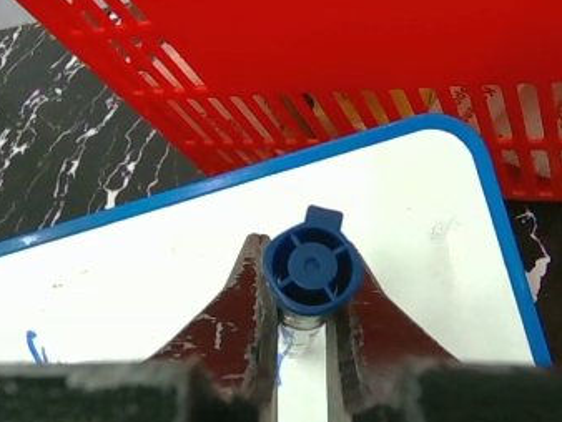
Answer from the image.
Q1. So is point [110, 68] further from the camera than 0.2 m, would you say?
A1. yep

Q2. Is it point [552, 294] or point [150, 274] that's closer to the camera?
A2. Point [150, 274] is nearer the lens.

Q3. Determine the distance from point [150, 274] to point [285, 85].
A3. ~0.126 m

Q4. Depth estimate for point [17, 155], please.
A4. Roughly 0.620 m.

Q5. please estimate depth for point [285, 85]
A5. It's about 0.326 m away.

